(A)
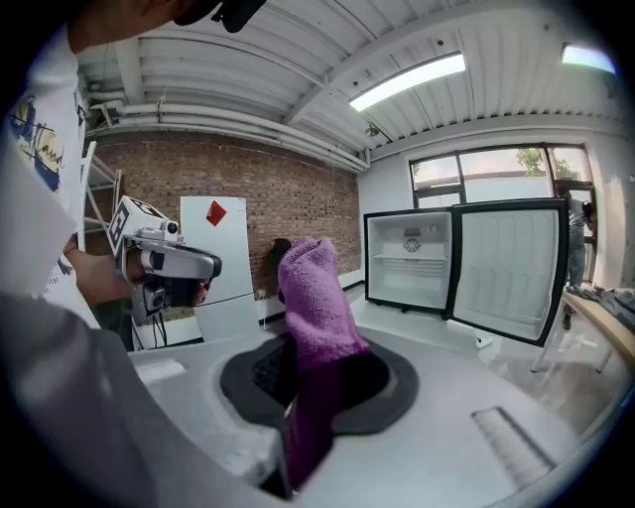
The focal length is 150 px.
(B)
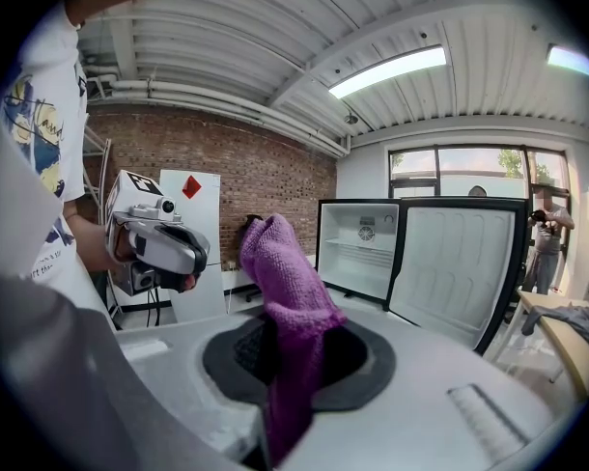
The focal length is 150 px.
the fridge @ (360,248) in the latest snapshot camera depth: 2.6ft
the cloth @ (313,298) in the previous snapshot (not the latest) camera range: 0.3ft
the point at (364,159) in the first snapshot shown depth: 8.8ft
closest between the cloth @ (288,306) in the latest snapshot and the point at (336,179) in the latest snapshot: the cloth @ (288,306) in the latest snapshot
